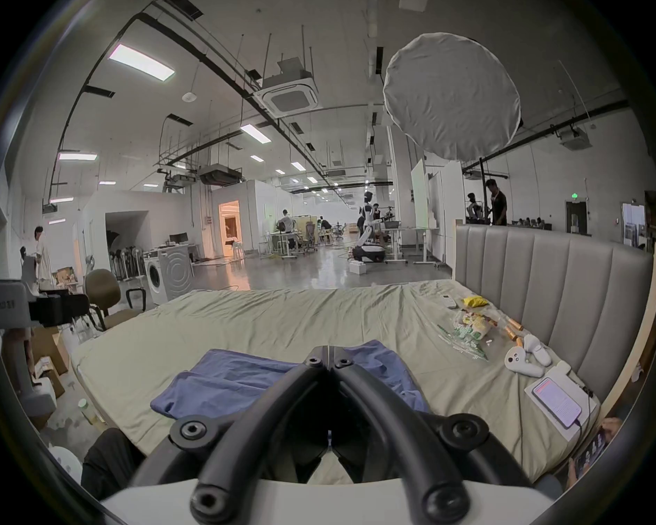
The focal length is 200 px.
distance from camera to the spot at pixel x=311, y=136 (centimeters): 712.2
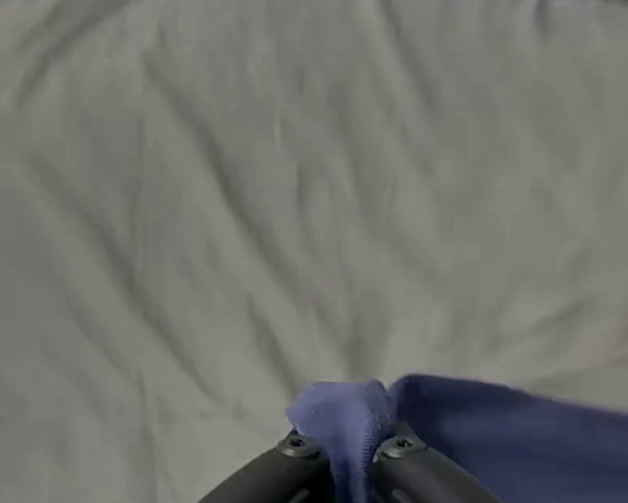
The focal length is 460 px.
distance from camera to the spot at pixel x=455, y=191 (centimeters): 34.5
